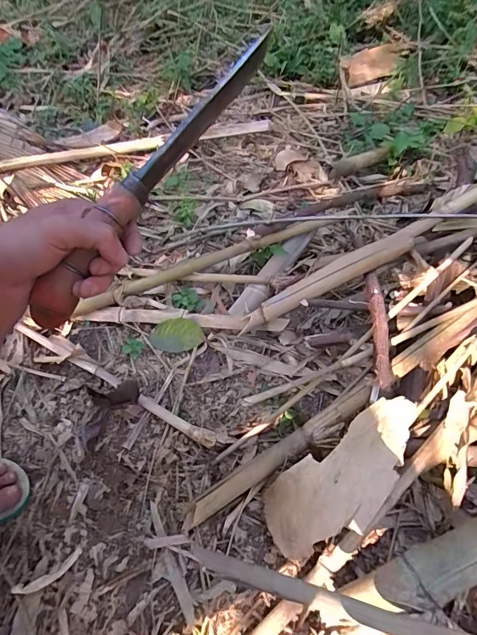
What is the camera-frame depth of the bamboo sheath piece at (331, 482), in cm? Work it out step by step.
Edges: (266, 524), (415, 409)
Physical span parallel to the image plane ≈ 24.6 cm
Span in pixels = √((415 - 266)² + (524 - 409)²) = 188 px
Focal length ≈ 400 px
Depth = focal length · physical span / span in pixels = 400 · 24.6 / 188 = 52.3 cm
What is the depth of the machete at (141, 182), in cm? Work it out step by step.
Edges: (270, 28), (43, 328)
Physical span parallel to the image plane ≈ 32.8 cm
Span in pixels = √((270 - 43)² + (328 - 28)²) = 376 px
Depth = focal length · physical span / span in pixels = 400 · 32.8 / 376 = 34.9 cm
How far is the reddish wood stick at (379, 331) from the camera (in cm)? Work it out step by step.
Edges: (373, 272), (387, 390)
Physical span parallel to the image plane ≈ 18.8 cm
Span in pixels = √((387 - 373)² + (390 - 272)²) = 119 px
Depth = focal length · physical span / span in pixels = 400 · 18.8 / 119 = 63.2 cm
